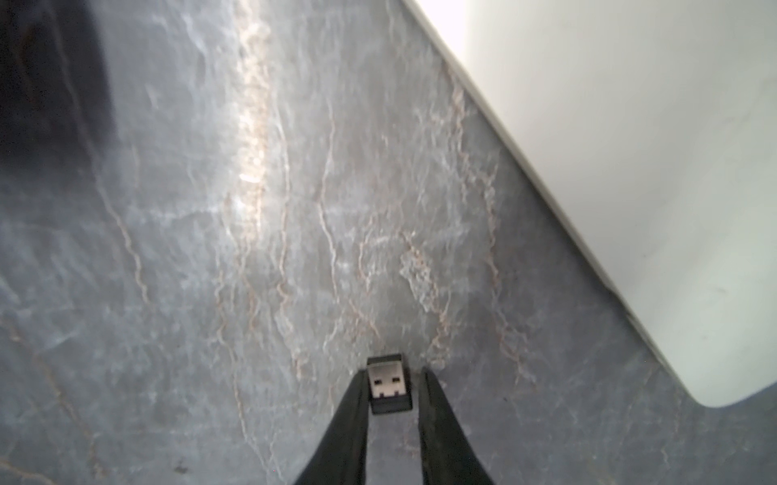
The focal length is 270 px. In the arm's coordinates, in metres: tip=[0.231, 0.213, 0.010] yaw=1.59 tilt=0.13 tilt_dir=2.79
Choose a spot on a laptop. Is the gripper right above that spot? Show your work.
Laptop: at (631, 146)
Spot straight below the gripper: (392, 390)
Gap right in the image ≈ 0.049 m
Gap up in the image ≈ 0.077 m
Image right, in the arm's axes = (cos(yaw), sin(yaw)) = (cos(1.59), sin(1.59)) = (-0.019, 1.000)
Image up, in the arm's axes = (-sin(yaw), cos(yaw)) = (-1.000, -0.019)
Move = gap right × image right + gap up × image up = 0.049 × (-0.019, 1.000) + 0.077 × (-1.000, -0.019) = (-0.078, 0.048) m
Goal = tip + move = (0.231, 0.213) + (-0.078, 0.048) = (0.153, 0.261) m
Distance to move = √((-0.078)² + 0.048²) = 0.092 m
Lined up (within 0.02 m)? 0.092 ≥ 0.02, so no
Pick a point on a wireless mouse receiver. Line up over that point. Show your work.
Wireless mouse receiver: at (387, 384)
Spot straight below the gripper: (392, 390)
Gap right in the image ≈ -0.002 m
Gap up in the image ≈ 0.006 m
Image right, in the arm's axes = (cos(yaw), sin(yaw)) = (cos(1.59), sin(1.59)) = (-0.019, 1.000)
Image up, in the arm's axes = (-sin(yaw), cos(yaw)) = (-1.000, -0.019)
Move = gap right × image right + gap up × image up = -0.002 × (-0.019, 1.000) + 0.006 × (-1.000, -0.019) = (-0.006, -0.002) m
Goal = tip + move = (0.231, 0.213) + (-0.006, -0.002) = (0.225, 0.211) m
Distance to move = √((-0.006)² + (-0.002)²) = 0.006 m
Lined up before the move (within 0.02 m)? 0.006 < 0.02, so yes
